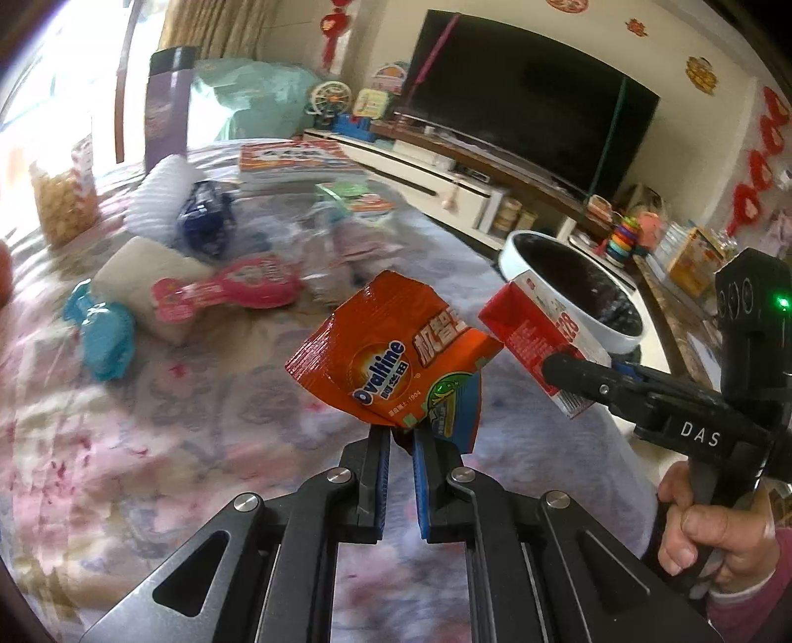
A grasp on the orange snack bag requires a jaw opening of about 5.2 centimeters.
The scene depth at the orange snack bag is 10.3 centimeters.
The estimated distance from the large box @ (523, 315) to the TV @ (518, 90) is 145.8 centimeters.
